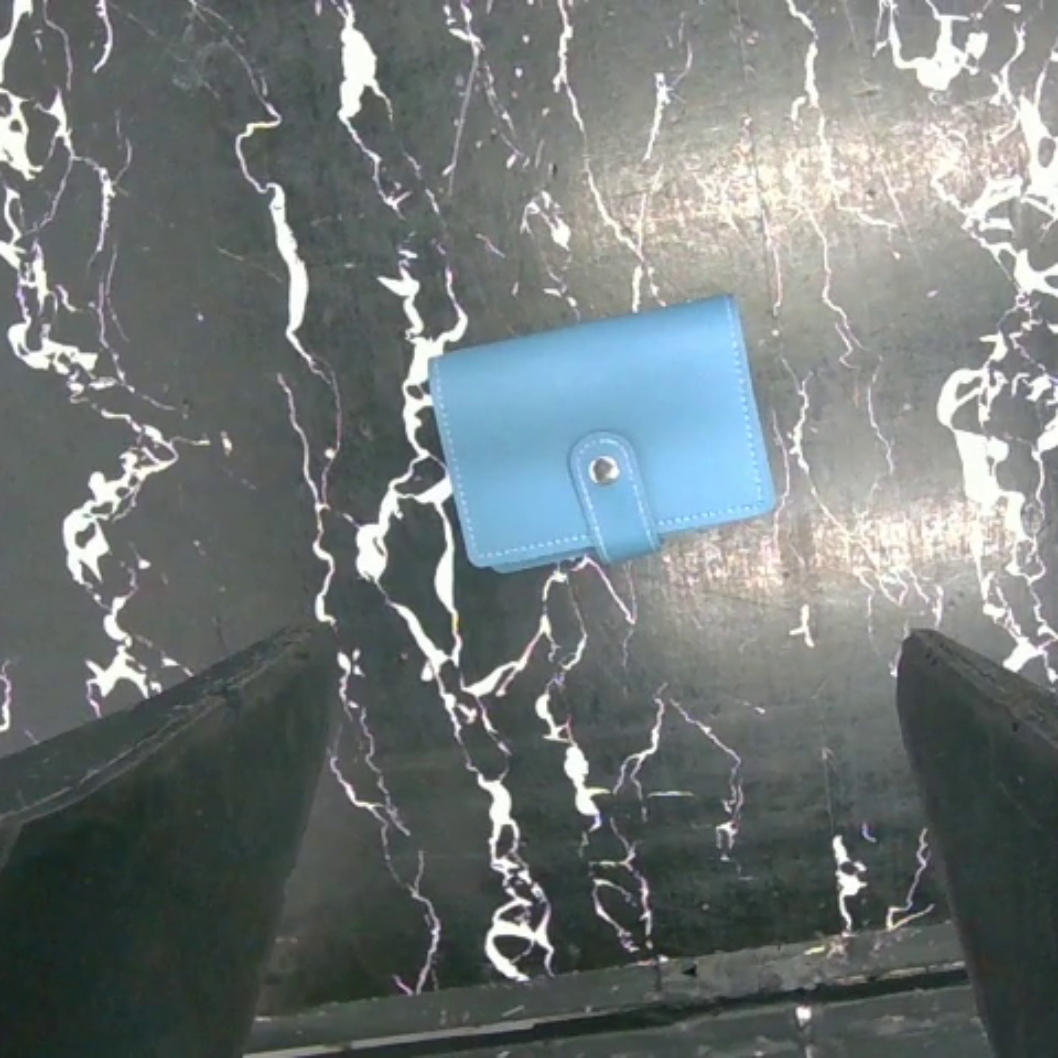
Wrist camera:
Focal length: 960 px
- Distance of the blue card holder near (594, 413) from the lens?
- 31.4 centimetres
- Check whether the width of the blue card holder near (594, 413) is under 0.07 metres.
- no
